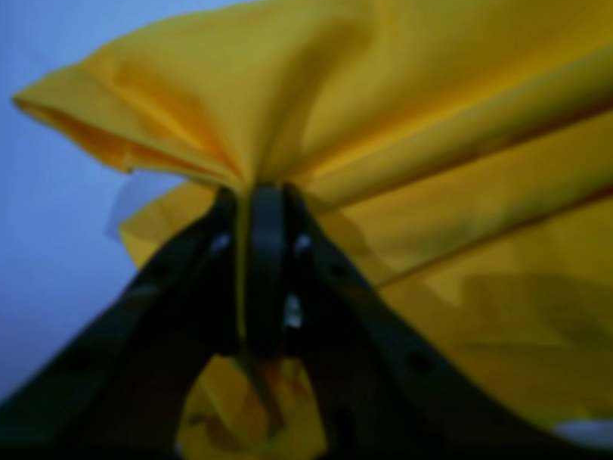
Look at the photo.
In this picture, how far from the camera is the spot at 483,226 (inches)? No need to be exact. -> approx. 6 in
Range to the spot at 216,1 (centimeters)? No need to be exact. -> approx. 18 cm
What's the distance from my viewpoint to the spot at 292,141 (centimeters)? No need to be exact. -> approx. 13 cm
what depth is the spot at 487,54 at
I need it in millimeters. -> approx. 139 mm
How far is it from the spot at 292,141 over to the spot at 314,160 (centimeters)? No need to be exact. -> approx. 1 cm
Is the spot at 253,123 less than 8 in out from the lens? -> yes
